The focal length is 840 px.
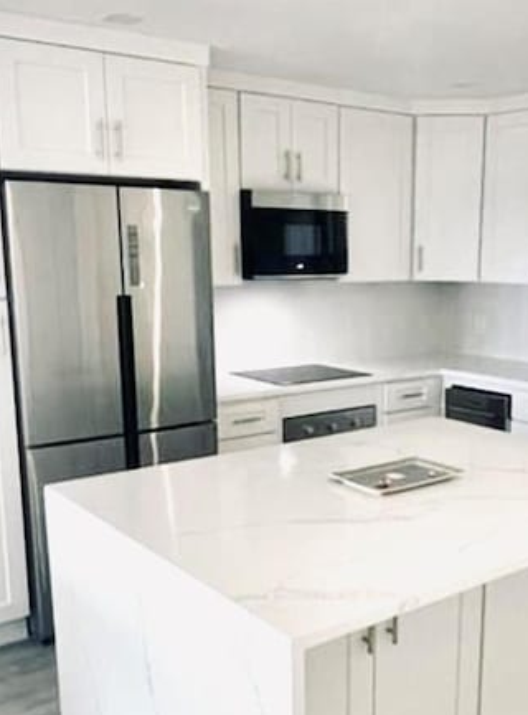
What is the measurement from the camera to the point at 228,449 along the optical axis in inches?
154

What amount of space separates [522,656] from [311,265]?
8.32ft

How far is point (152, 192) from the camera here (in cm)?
348

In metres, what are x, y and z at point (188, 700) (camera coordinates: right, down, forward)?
(-0.17, 0.76, 1.83)

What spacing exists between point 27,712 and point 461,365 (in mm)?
2969

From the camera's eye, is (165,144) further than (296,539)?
Yes

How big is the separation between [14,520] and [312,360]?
2105 mm

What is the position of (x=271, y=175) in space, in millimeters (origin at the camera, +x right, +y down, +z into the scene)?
(46, -886, 4271)

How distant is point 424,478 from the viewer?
242cm

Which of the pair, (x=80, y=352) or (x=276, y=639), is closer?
(x=276, y=639)

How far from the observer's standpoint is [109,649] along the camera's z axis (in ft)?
7.07

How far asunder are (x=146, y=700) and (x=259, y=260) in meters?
2.52

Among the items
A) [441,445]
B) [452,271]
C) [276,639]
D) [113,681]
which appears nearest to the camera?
[276,639]

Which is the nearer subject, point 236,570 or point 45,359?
point 236,570

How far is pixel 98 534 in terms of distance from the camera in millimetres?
2129

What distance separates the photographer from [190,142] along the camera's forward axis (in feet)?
11.9

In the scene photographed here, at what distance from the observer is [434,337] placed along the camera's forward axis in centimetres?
542

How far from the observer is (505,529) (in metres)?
2.00

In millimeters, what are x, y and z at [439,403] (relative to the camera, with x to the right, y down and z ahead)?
(999, 265, 4706)

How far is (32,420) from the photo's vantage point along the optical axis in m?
3.30

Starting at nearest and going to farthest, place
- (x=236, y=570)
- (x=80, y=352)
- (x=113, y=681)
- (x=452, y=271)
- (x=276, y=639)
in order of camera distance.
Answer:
(x=276, y=639)
(x=236, y=570)
(x=113, y=681)
(x=80, y=352)
(x=452, y=271)

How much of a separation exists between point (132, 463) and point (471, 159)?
8.52 feet

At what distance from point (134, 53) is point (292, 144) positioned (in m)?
1.10
